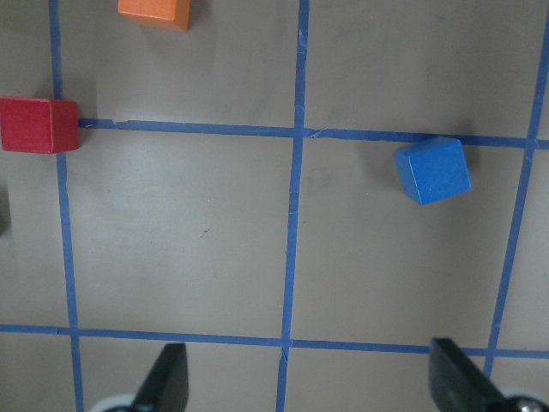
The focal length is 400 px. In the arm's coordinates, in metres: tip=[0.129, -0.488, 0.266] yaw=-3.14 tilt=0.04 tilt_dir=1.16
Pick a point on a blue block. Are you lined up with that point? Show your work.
Blue block: at (433, 172)
Going straight down, the gripper lands at: (292, 221)
Gap right in the picture: about 0.128 m
Gap up in the picture: about 0.054 m
Picture right, in the arm's axes = (cos(yaw), sin(yaw)) = (cos(-3.14), sin(-3.14)) = (-1.000, -0.002)
Picture up, in the arm's axes = (-sin(yaw), cos(yaw)) = (0.002, -1.000)
Move = gap right * picture right + gap up * picture up = 0.128 * (-1.000, -0.002) + 0.054 * (0.002, -1.000) = (-0.128, -0.054) m
Goal = tip + move = (0.129, -0.488) + (-0.128, -0.054) = (0.001, -0.542) m
Distance to move = sqrt((-0.128)^2 + (-0.054)^2) = 0.139 m
Lined up (within 0.02 m)? 0.139 >= 0.02, so no
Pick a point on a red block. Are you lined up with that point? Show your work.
Red block: at (35, 124)
Going straight down, the gripper lands at: (292, 221)
Gap right in the picture: about -0.232 m
Gap up in the picture: about 0.105 m
Picture right, in the arm's axes = (cos(yaw), sin(yaw)) = (cos(-3.14), sin(-3.14)) = (-1.000, -0.002)
Picture up, in the arm's axes = (-sin(yaw), cos(yaw)) = (0.002, -1.000)
Move = gap right * picture right + gap up * picture up = -0.232 * (-1.000, -0.002) + 0.105 * (0.002, -1.000) = (0.232, -0.105) m
Goal = tip + move = (0.129, -0.488) + (0.232, -0.105) = (0.361, -0.593) m
Distance to move = sqrt(0.232^2 + (-0.105)^2) = 0.255 m
Lined up (within 0.02 m)? 0.255 >= 0.02, so no
